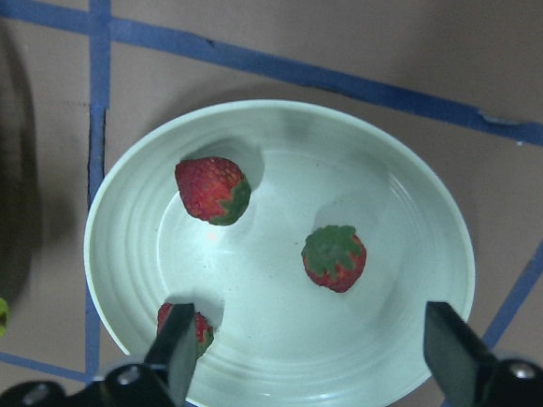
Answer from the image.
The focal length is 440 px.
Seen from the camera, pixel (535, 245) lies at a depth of 8.8 inches.
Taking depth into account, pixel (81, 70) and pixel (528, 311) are 10.5 inches apart.
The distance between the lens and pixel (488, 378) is 4.1 inches.
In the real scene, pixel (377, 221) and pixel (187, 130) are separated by 4.0 inches, point to point.
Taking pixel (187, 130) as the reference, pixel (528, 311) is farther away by 1.8 inches.
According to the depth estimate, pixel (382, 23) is 7.3 inches from the camera.
